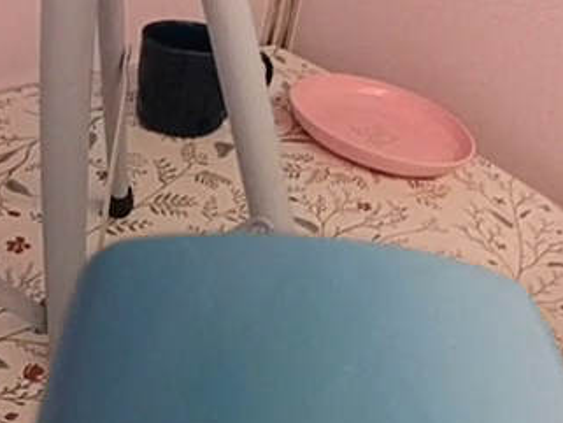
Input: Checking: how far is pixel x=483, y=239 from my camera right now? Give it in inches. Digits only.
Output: 19.9
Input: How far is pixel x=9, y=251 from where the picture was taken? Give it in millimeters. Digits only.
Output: 358
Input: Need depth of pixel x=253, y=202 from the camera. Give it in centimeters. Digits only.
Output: 18.1
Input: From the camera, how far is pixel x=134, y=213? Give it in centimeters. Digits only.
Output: 42.2
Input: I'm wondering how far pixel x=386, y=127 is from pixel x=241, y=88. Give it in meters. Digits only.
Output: 0.490
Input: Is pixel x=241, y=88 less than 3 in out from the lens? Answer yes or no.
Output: No
